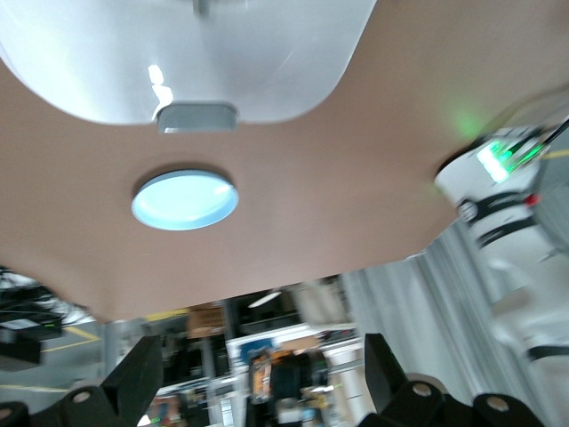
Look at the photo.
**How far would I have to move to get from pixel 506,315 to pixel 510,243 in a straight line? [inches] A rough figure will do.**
The actual distance between pixel 506,315 and pixel 510,243 is close to 5 inches.

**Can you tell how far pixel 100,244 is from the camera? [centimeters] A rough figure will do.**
Along the camera's viewing axis, pixel 100,244 is 70 centimeters out.

